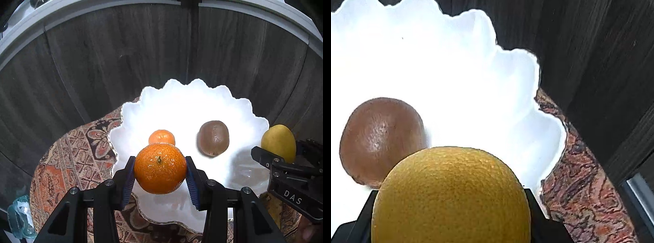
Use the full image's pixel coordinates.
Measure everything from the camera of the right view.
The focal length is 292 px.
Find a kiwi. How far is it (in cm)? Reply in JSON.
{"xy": [380, 139], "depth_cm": 17.9}
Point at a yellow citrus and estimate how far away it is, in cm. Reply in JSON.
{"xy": [451, 236], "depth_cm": 7.3}
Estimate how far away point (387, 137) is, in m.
0.180
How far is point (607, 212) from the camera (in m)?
0.182
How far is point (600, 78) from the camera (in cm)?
27.3
